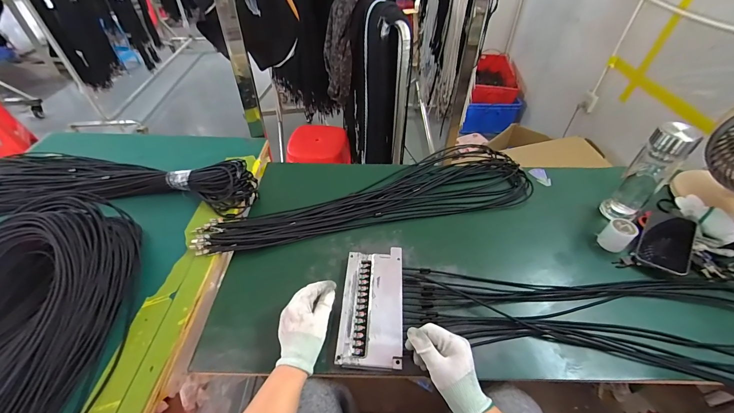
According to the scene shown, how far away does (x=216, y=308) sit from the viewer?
54.0cm

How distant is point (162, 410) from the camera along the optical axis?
0.709 meters

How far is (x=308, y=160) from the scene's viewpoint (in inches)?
56.78

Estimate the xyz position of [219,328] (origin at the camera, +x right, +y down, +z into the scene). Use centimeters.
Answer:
(-23.8, 19.8, 51.3)

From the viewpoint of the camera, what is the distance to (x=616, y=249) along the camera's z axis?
2.020ft

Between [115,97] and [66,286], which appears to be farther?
[115,97]

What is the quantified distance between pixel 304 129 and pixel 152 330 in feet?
3.564

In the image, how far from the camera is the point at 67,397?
414 millimetres

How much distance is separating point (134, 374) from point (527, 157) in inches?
68.29

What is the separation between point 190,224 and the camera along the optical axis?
0.639m

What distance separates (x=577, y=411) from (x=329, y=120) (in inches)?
68.77

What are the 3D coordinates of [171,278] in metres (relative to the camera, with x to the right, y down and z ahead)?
(-0.345, 0.127, 0.560)

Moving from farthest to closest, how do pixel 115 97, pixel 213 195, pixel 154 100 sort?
pixel 154 100, pixel 115 97, pixel 213 195

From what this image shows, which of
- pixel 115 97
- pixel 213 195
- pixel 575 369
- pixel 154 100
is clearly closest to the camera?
pixel 575 369

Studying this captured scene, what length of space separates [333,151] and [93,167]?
88.5 centimetres

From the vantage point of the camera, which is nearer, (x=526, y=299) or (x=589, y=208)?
(x=526, y=299)

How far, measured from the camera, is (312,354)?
1.452ft

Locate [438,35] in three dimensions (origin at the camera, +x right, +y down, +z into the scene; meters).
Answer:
(0.269, -0.640, 1.188)

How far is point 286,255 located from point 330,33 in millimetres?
893

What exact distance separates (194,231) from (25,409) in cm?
31.7

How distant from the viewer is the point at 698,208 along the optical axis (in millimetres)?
671

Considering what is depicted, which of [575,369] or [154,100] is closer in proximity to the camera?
[575,369]

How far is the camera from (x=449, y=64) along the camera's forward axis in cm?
113.0
